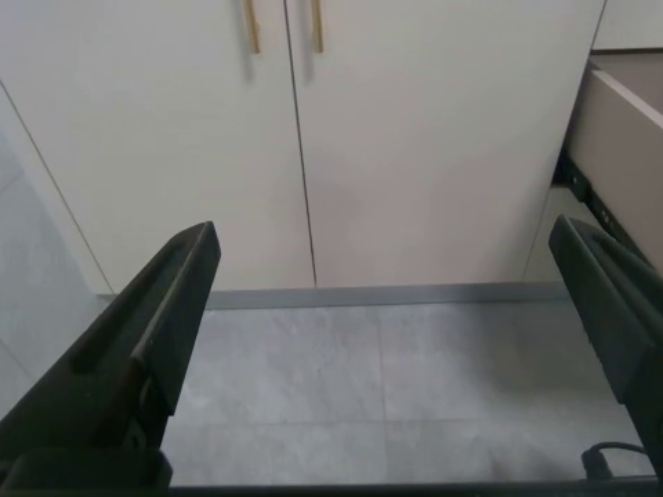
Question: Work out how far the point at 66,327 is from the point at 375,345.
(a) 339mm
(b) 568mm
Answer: (b)

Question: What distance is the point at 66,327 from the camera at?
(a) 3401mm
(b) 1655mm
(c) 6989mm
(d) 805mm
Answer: (d)

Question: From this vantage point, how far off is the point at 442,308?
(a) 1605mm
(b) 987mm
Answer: (b)

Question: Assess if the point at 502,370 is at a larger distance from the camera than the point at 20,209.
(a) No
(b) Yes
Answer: (b)

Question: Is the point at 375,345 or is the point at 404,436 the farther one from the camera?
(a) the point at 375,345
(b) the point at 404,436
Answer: (a)

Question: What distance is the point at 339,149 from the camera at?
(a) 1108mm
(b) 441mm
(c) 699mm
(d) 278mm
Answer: (c)

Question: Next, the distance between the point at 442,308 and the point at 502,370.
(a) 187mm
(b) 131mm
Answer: (a)

